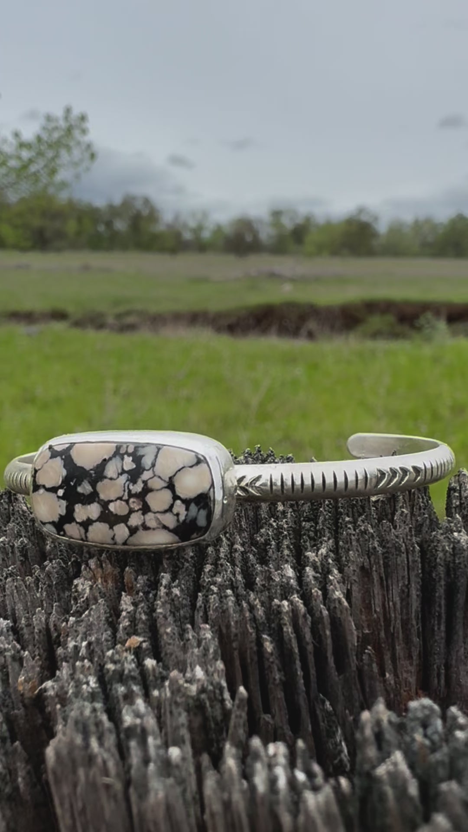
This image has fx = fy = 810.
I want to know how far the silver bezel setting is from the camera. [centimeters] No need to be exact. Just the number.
11
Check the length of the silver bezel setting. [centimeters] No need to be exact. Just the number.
3
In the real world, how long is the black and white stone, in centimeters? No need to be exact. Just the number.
2
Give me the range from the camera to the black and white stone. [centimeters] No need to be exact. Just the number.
10
